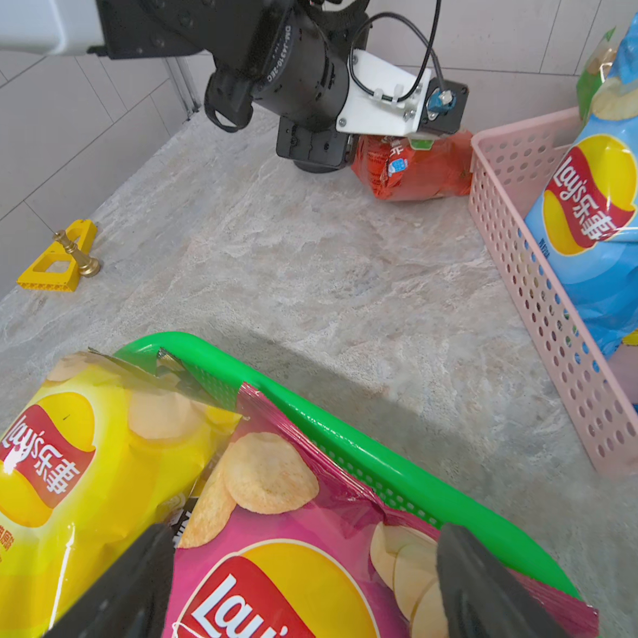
(1) Along the approach axis only, how far from the fingertips to the red bag near (x=420, y=172) (inches)? Answer in JSON.
Solution: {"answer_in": 15}
(2) need to line the fingers up with the red bag near (x=420, y=172), which way, left or right? Answer in JSON.
Solution: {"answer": "right"}
